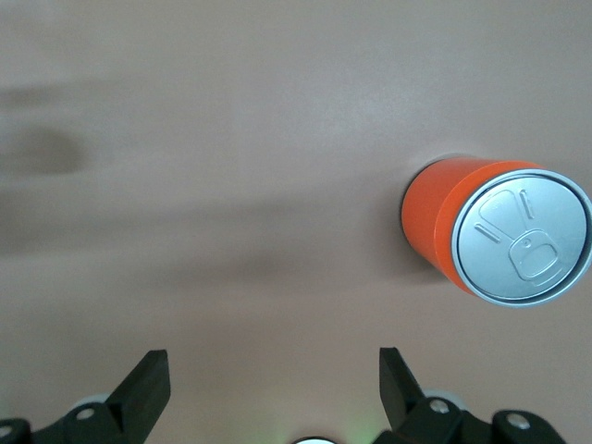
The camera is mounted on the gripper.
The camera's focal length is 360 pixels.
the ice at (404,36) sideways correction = can't see any ice
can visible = yes
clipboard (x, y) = can't see any clipboard
